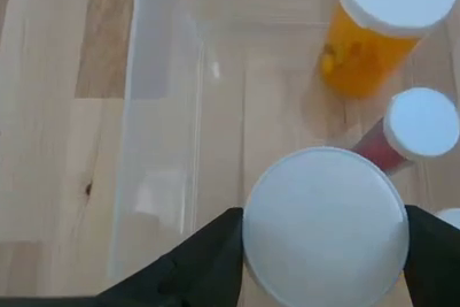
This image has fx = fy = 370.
Which side of the white cap at (327, 233) do I nudge, left or right, so it ends up farther from the middle of the image? left
With x growing to the right, is centre_x minus the white cap at (327, 233)'s x less than zero? yes
